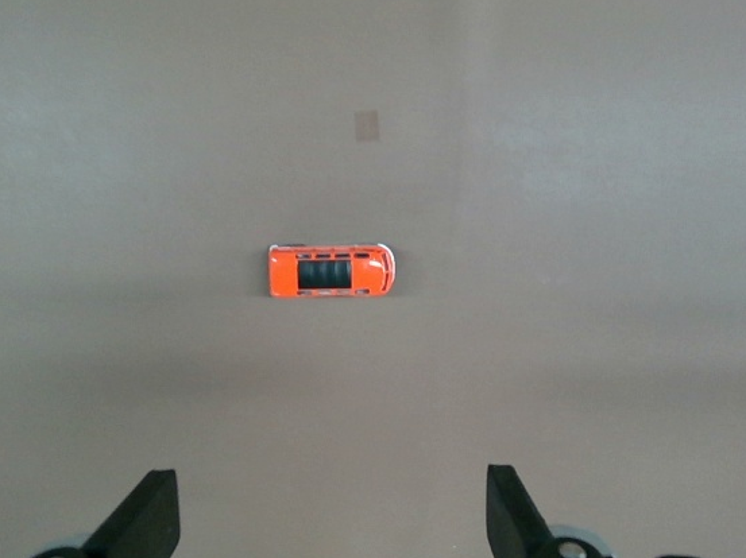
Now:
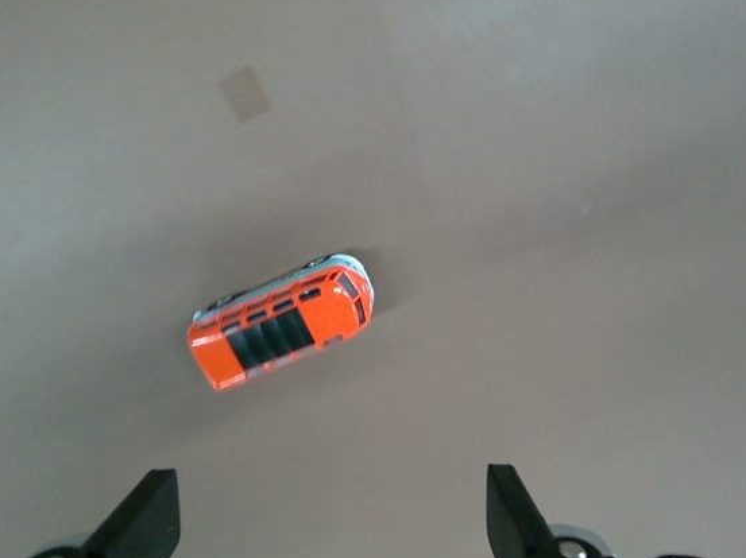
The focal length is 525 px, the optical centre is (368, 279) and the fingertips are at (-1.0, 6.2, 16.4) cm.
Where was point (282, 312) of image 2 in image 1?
[340, 259]
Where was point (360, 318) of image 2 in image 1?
[383, 286]
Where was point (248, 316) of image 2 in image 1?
[316, 254]
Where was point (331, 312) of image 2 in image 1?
[369, 272]
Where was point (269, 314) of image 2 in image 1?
[331, 257]
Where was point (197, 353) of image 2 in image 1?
[272, 266]
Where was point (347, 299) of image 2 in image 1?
[380, 270]
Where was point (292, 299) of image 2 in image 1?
[349, 254]
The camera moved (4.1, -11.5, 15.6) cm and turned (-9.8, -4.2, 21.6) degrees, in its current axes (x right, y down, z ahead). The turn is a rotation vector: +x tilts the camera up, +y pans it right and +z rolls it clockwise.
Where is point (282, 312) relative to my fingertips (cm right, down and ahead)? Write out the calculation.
Match in image 1: (340, 259)
Lens distortion: small
Without the rotation = (340, 259) rotated by (9.8, 4.2, -21.6) degrees = (355, 175)
Parallax in y = 175 − 312 = -137 px
Pixels from centre = 175 − 279 = -104 px
Depth = (focal length × move down − pixels from centre × move ahead) ÷ parallax = (525 × (-11.5) − (-104) × 15.6) ÷ (-137) = (-6037.5 − (-1622.4)) ÷ (-137) = -4415.1 ÷ (-137) = 32.2 cm
Right of the camera = (x − centre x) × depth ÷ focal length = (282 − 368) × 32.2 ÷ 525 = -5.3 cm
Down from the camera = (y − centre y) × depth ÷ focal length = (312 − 279) × 32.2 ÷ 525 = 2.0 cm
From the fingertips = (right, down, depth) − fingertips = (-5.3, 2.0, 32.2) − (-1.0, 6.2, 16.4) = (-4.3, -4.2, 15.8) cm
If I closed now, would that point be between the fingertips? no
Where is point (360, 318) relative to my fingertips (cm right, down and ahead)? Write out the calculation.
Match in image 1: (383, 286)
Lens distortion: small
Without the rotation = (383, 286) rotated by (9.8, 4.2, -21.6) degrees = (406, 184)
Parallax in y = 184 − 318 = -134 px
Pixels from centre = 184 − 279 = -95 px
Depth = (focal length × move down − pixels from centre × move ahead) ÷ parallax = (525 × (-11.5) − (-95) × 15.6) ÷ (-134) = (-6037.5 − (-1482)) ÷ (-134) = -4555.5 ÷ (-134) = 34.0 cm
Right of the camera = (x − centre x) × depth ÷ focal length = (360 − 368) × 34.0 ÷ 525 = -0.5 cm
Down from the camera = (y − centre y) × depth ÷ focal length = (318 − 279) × 34.0 ÷ 525 = 2.5 cm
From the fingertips = (right, down, depth) − fingertips = (-0.5, 2.5, 34.0) − (-1.0, 6.2, 16.4) = (0.5, -3.7, 17.6) cm
If I closed now, would that point be between the fingertips? no
